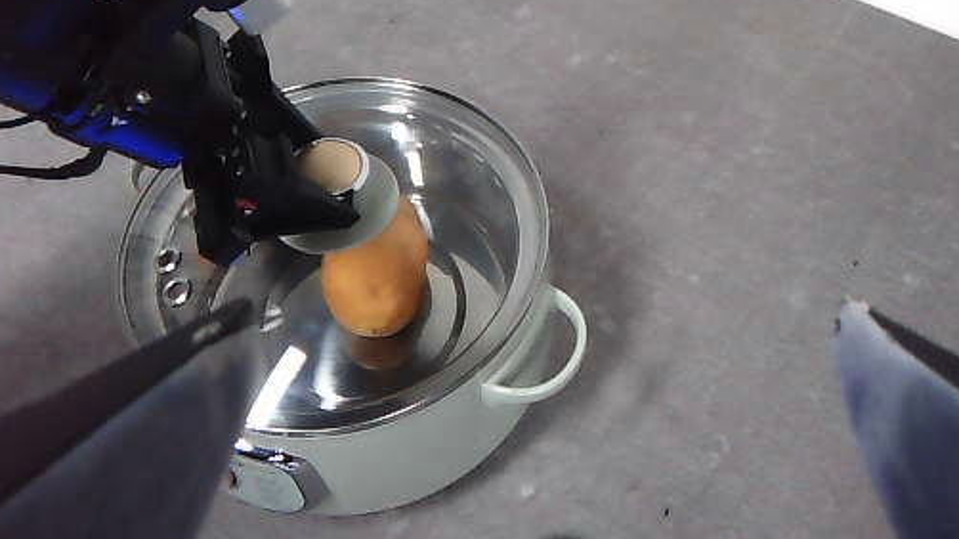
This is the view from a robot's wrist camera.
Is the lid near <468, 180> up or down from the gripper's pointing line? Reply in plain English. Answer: Shift down.
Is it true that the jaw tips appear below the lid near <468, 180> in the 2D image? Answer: Yes.
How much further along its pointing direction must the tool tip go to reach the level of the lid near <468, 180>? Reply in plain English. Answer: 15.8 in.
